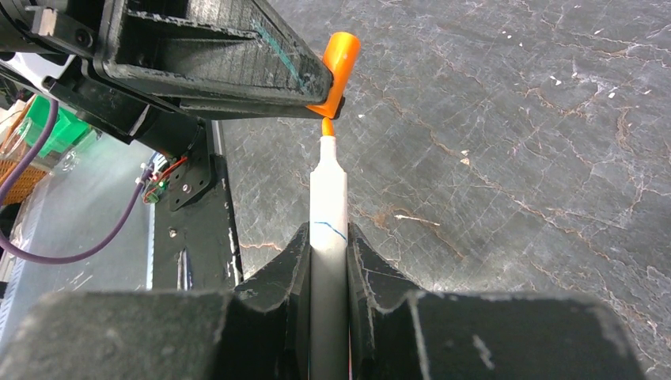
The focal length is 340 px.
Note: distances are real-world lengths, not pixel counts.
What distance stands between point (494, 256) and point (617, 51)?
0.153 meters

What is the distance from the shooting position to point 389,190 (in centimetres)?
26.1

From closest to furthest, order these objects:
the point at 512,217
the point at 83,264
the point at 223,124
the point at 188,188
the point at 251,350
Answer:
the point at 251,350
the point at 512,217
the point at 188,188
the point at 223,124
the point at 83,264

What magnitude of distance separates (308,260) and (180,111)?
10.7 centimetres

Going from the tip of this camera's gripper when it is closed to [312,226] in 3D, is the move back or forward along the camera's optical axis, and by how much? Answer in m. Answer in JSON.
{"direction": "back", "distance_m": 0.034}

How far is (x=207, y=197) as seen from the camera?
0.382 metres

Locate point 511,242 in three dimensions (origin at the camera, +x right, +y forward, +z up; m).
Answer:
(0.105, 0.201, -0.030)

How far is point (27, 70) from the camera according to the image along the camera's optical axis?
0.307 metres

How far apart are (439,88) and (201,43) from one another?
0.202 metres

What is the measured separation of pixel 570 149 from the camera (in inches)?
8.08

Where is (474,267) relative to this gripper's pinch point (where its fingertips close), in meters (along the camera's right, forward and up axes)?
(0.087, 0.056, -0.030)

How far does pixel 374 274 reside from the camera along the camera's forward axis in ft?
0.290

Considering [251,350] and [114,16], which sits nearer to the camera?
[251,350]

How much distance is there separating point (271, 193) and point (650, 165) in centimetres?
27.4

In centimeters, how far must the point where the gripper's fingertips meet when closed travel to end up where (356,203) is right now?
12.5

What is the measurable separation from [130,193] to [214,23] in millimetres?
439

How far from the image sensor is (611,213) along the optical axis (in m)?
0.181

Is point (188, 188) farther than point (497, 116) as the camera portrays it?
Yes

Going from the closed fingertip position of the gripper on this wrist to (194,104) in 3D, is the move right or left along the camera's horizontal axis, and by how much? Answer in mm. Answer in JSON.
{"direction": "left", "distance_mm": 62}

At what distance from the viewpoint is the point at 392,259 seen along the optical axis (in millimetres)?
236

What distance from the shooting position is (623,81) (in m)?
0.205

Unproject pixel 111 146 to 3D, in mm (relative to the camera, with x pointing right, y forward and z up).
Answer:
(-402, 612, 81)

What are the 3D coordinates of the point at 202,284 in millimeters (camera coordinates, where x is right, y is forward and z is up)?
(-127, 328, -90)

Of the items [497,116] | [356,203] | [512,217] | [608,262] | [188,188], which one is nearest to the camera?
[608,262]

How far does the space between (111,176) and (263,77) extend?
54.7 centimetres

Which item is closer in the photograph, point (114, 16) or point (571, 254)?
point (114, 16)

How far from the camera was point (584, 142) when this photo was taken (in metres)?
0.203
